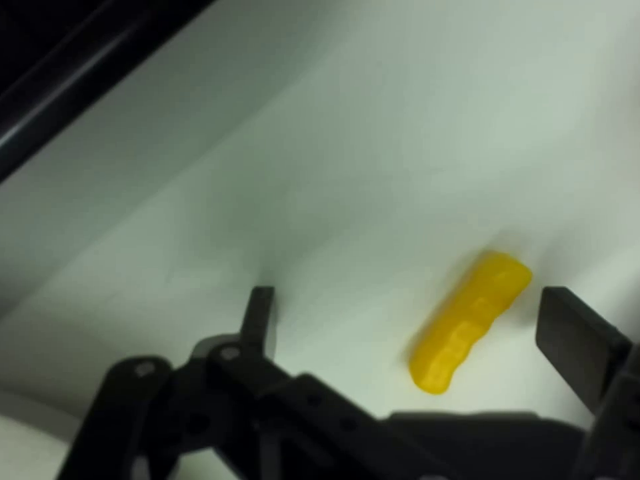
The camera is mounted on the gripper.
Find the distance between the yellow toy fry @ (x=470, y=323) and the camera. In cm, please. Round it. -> 16 centimeters, roughly.
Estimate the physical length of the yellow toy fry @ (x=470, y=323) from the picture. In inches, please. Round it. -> around 2 inches
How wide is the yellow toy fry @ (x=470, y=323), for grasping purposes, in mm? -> Looks like 17 millimeters.
